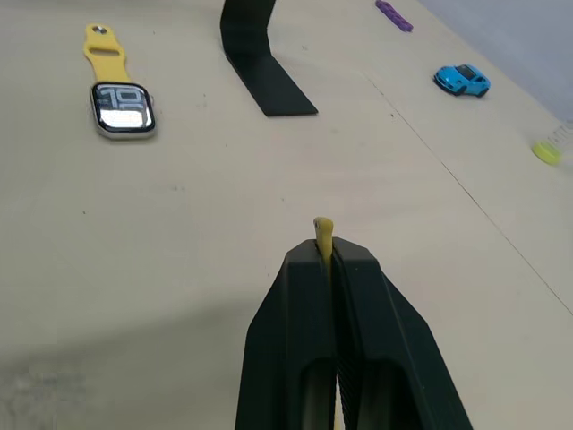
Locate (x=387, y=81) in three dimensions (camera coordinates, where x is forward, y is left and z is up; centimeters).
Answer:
(43.0, -12.1, 16.4)

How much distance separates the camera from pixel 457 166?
35.6cm

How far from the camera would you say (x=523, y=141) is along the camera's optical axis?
466 millimetres

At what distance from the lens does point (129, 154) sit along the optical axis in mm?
219

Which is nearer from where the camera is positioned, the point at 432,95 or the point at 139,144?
the point at 139,144

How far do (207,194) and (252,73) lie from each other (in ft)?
0.522

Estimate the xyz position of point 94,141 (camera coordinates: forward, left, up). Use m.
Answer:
(0.215, 0.118, 0.045)

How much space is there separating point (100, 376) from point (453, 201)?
0.291 meters

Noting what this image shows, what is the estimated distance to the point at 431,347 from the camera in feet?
0.212

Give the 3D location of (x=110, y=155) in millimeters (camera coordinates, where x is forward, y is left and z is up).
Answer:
(213, 107, 37)

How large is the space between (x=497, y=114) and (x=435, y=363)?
1.768 ft

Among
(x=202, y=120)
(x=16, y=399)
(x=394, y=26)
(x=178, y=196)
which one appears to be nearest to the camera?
(x=16, y=399)

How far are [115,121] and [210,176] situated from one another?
6.7cm

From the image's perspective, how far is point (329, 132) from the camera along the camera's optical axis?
312 millimetres

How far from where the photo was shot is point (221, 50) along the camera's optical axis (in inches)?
13.37

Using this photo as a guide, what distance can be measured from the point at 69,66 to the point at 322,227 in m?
0.255

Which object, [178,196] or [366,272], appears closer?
[366,272]

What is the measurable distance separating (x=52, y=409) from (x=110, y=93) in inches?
7.15

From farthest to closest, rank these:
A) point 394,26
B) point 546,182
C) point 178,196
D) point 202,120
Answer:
point 394,26 > point 546,182 > point 202,120 > point 178,196

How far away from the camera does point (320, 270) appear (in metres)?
0.075

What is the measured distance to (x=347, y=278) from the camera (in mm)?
73

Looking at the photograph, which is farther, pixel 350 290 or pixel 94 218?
pixel 94 218

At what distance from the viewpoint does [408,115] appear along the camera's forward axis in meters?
0.392
